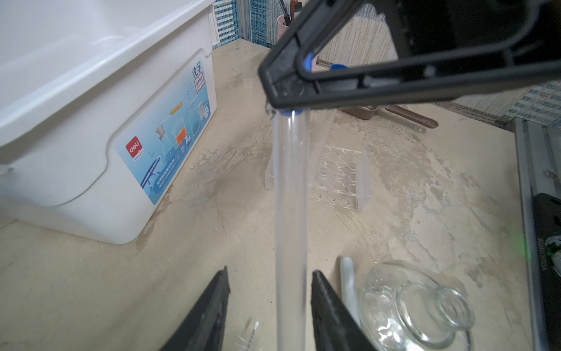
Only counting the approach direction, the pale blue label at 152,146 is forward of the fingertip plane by 147 mm.
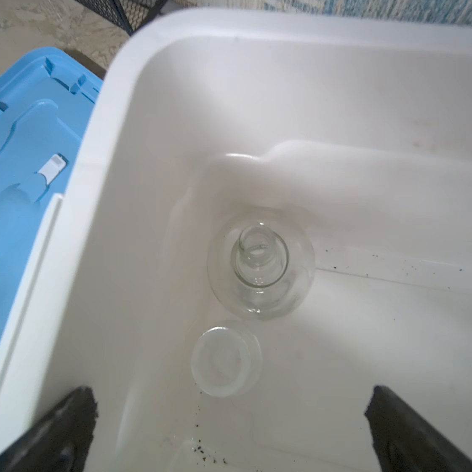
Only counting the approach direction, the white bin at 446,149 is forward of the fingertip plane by 77 mm.
